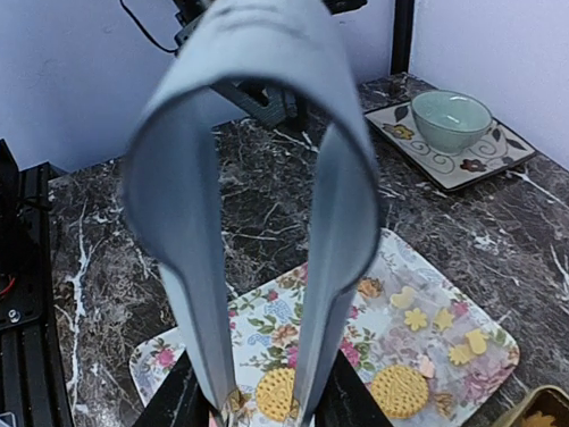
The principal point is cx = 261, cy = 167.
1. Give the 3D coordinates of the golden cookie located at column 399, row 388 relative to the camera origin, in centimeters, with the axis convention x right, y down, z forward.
(10.9, 17.4, 26.0)
